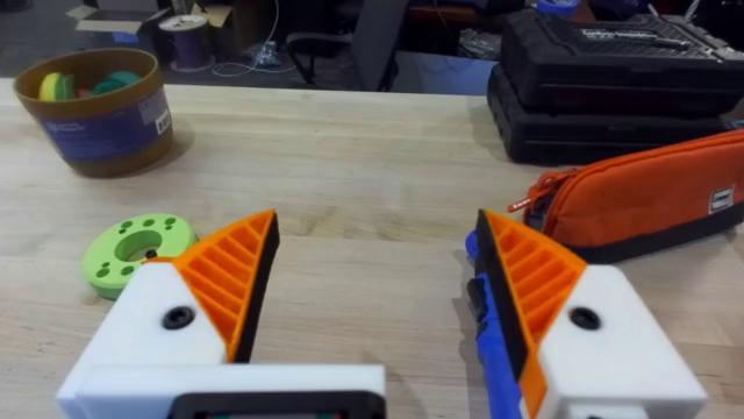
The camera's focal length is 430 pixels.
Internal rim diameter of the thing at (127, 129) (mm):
132
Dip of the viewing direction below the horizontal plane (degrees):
41
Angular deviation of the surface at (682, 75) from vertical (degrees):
7
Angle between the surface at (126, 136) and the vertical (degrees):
4
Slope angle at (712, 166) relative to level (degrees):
79
